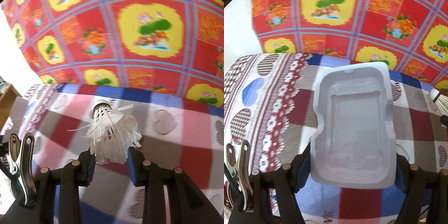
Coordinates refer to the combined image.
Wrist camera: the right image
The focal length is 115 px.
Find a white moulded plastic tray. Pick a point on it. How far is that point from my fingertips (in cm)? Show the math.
Where the fingertips would meet: pixel (349, 143), depth ≈ 13.1 cm
White moulded plastic tray: pixel (354, 128), depth ≈ 10.2 cm
Forward = object depth - fingertip depth = 10.2 - 13.1 = -2.9 cm
Right of the fingertips ≈ 0.5 cm
Down from the fingertips ≈ -2.2 cm
Distance = sqrt(forward^2 + right^2 + down^2) = sqrt((-2.9)^2 + 0.5^2 + (-2.2)^2) = 3.7 cm
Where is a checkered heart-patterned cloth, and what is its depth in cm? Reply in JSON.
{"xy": [420, 120], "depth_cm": 23.9}
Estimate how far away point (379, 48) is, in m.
0.248
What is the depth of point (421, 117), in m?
0.243
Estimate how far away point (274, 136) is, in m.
0.176
